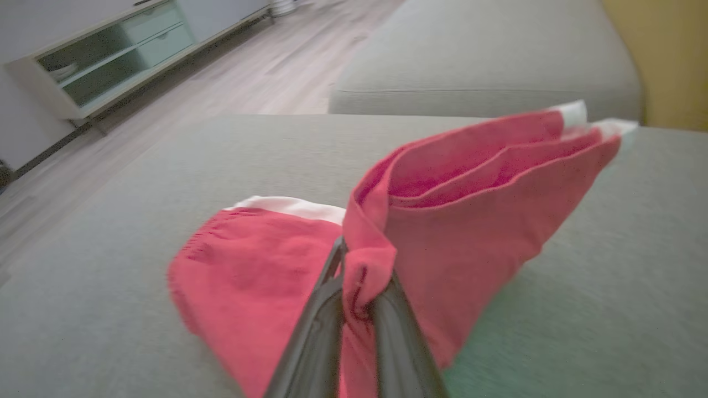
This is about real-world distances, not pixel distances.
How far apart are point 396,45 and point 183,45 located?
7.005ft

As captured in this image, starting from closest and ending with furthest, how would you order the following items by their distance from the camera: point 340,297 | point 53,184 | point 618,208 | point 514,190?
point 340,297
point 514,190
point 618,208
point 53,184

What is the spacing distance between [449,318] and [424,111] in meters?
0.439

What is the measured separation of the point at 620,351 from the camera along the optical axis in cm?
14.5

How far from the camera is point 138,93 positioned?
1.995m

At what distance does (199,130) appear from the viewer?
1.629ft

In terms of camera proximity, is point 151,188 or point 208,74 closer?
point 151,188

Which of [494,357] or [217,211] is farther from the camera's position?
[217,211]

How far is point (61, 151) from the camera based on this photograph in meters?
1.646

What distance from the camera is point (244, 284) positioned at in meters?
0.172

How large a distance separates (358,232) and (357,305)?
2.6cm

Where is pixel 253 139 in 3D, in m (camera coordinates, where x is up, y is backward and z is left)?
(0.123, -0.409, 0.152)

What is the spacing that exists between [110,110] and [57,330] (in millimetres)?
2353

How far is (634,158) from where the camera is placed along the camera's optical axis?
9.30 inches

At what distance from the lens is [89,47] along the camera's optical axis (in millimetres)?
1570

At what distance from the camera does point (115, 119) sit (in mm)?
1782

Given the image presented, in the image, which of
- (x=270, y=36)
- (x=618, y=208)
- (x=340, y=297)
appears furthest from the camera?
(x=270, y=36)

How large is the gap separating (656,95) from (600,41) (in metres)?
0.146

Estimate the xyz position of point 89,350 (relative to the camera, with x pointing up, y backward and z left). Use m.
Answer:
(-0.118, -0.237, 0.242)

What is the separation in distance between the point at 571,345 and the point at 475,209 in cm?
11.0

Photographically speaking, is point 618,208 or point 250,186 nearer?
point 618,208

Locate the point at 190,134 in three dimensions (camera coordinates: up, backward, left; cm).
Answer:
(16.0, -49.5, 30.2)

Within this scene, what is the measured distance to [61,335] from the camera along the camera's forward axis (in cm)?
25.6
